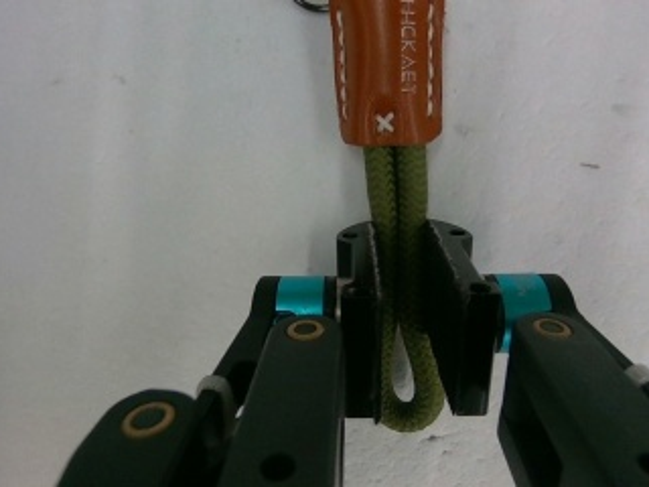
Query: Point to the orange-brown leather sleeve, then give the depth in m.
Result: (388, 70), 0.088 m
